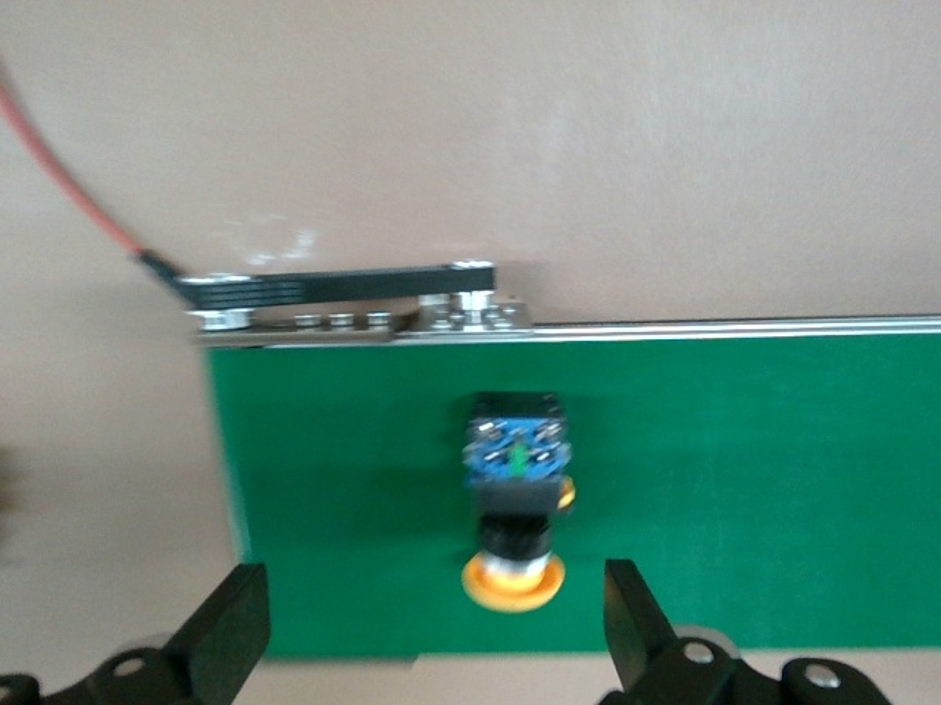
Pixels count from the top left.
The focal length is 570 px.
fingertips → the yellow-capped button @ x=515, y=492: 5.4 cm
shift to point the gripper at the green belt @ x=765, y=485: right by 13.1 cm / up by 0.3 cm
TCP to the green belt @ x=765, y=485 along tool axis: 7.2 cm
